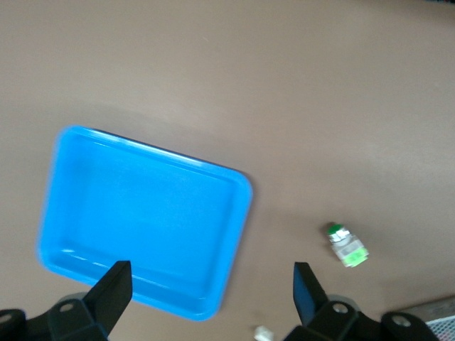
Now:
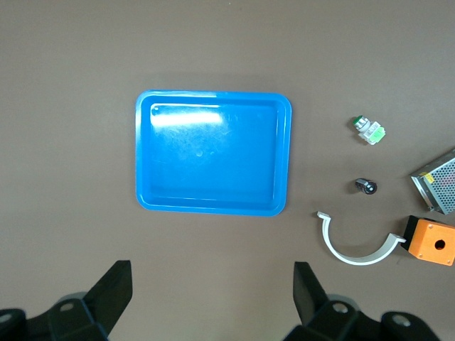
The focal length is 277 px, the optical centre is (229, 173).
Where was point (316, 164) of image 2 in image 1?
[269, 268]
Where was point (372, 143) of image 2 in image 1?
[347, 265]
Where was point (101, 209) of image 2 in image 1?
out of view
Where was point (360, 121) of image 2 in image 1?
[338, 233]
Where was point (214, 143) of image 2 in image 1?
[148, 206]
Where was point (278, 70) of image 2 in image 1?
[249, 138]
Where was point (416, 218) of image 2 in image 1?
out of view
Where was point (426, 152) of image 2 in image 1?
[416, 292]
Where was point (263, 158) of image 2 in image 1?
[204, 241]
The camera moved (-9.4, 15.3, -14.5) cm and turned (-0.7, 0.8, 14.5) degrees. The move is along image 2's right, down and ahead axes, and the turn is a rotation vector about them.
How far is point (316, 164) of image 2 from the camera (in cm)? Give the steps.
In image 1: (269, 268)
Lens distortion: small
With the camera's turn undone = (269, 268) rotated by (0.7, -0.8, -14.5) degrees = (287, 252)
Disparity in y = 252 - 164 = 88 px
Pixels from centre = 252 - 173 = 79 px
Depth = (focal length * move down - pixels from centre * move ahead) / disparity = (277 * 15.3 - 79 * (-14.5)) / 88 = (4238.1 - (-1145.5)) / 88 = 5383.6 / 88 = 61.2 cm
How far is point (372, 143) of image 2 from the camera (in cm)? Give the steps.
In image 1: (347, 265)
Lens distortion: small
With the camera's turn undone = (347, 265) rotated by (0.7, -0.8, -14.5) degrees = (361, 229)
Disparity in y = 229 - 143 = 86 px
Pixels from centre = 229 - 173 = 56 px
Depth = (focal length * move down - pixels from centre * move ahead) / disparity = (277 * 15.3 - 56 * (-14.5)) / 86 = (4238.1 - (-812)) / 86 = 5050.1 / 86 = 58.7 cm
